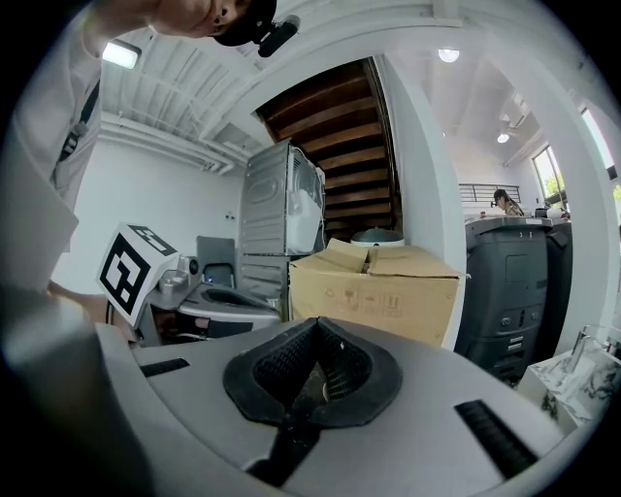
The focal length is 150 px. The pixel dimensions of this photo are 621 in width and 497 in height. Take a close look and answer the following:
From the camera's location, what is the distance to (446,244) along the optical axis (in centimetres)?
45.1

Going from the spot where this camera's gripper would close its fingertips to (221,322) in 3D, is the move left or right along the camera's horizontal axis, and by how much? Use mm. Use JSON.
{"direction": "left", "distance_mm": 82}

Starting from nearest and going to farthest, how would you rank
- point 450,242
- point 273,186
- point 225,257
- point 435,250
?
point 450,242 < point 435,250 < point 273,186 < point 225,257

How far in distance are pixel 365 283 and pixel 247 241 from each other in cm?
94.0

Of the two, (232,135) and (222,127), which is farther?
(232,135)

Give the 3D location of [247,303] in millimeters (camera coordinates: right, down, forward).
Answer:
(-88, 73, 174)

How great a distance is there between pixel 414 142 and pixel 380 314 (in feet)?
3.190

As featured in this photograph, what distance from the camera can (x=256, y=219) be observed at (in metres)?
1.003

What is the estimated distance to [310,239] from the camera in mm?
1054

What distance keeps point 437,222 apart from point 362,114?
4.432ft

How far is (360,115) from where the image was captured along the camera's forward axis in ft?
3.701

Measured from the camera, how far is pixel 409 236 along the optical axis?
138.6 cm

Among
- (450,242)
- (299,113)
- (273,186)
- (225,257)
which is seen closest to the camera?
(450,242)

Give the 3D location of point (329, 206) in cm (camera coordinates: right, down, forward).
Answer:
(23.4, -68.6, 238.0)

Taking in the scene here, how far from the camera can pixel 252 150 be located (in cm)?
197.4

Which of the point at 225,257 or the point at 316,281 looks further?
the point at 225,257

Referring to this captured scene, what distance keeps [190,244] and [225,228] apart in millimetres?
667

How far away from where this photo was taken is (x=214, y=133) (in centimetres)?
136.2

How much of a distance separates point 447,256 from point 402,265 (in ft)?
0.782

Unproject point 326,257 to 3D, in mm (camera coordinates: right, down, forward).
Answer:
(60, 56, 782)

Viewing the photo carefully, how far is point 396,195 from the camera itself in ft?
6.665

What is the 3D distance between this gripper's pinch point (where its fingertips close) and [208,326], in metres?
0.097

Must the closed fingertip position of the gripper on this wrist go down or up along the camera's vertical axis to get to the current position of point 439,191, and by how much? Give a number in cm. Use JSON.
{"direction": "up", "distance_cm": 27.7}

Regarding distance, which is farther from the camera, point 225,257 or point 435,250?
point 225,257

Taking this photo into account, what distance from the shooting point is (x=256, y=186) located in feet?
3.341

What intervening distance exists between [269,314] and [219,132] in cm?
245.1

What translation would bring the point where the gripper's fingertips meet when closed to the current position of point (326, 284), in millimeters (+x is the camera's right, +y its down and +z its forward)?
(41, 61, 330)
